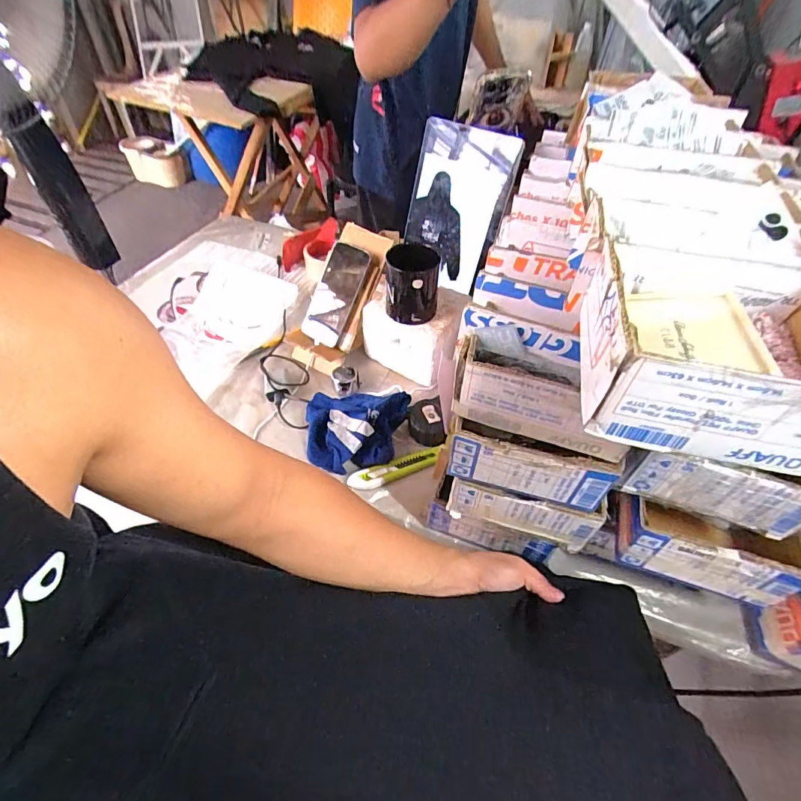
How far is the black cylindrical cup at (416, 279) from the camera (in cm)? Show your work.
Opposite edges: (412, 243), (412, 325)
Actual span across the line of sight ≈ 12.6 cm
Span in the image = 325 − 243 = 82 px
Focal length ≈ 440 px
Depth = focal length × actual span / span in the image = 440 × 12.6 / 82 = 67.6 cm
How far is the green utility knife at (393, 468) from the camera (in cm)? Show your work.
Opposite edges: (347, 484), (439, 454)
Actual span across the line of sight ≈ 14.0 cm
Span in the image = √((439 − 347)² + (484 − 454)²) = 97 px
Depth = focal length × actual span / span in the image = 440 × 14.0 / 97 = 63.5 cm
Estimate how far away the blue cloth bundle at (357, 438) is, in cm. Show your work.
Opposite edges: (305, 417), (407, 417)
Actual span across the line of sight ≈ 15.2 cm
Span in the image = 407 − 305 = 102 px
Depth = focal length × actual span / span in the image = 440 × 15.2 / 102 = 65.6 cm
